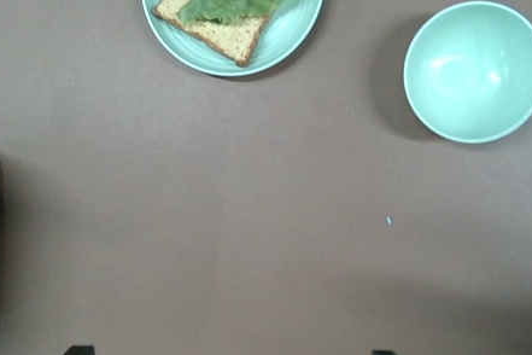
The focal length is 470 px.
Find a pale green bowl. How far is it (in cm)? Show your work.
Position in the image: (474, 63)
Opposite edges: (475, 1), (475, 143)
Span in the image = 143 − 1 = 142 px
Actual span ≈ 13.7 cm
Depth = focal length × actual span / span in the image = 470 × 13.7 / 142 = 45.3 cm
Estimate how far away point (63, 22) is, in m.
0.541
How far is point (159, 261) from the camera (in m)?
0.561
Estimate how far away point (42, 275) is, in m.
0.578
